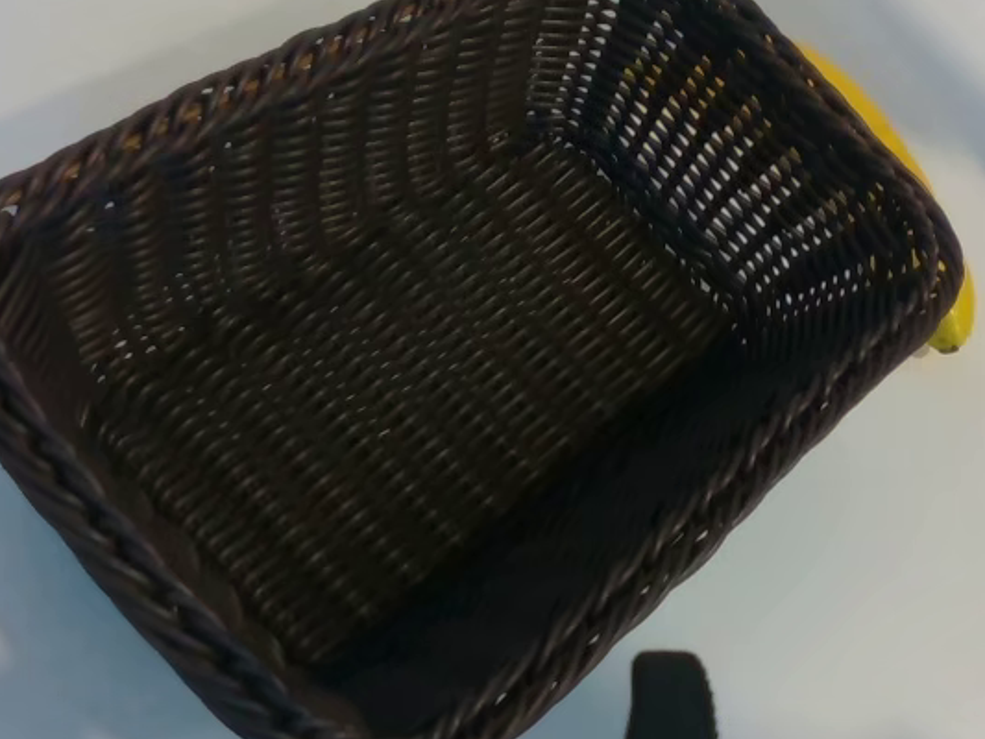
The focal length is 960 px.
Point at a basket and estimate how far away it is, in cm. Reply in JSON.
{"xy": [43, 448], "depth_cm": 17.1}
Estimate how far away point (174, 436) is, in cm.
22.9
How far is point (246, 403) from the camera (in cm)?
23.6
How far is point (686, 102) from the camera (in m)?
0.265
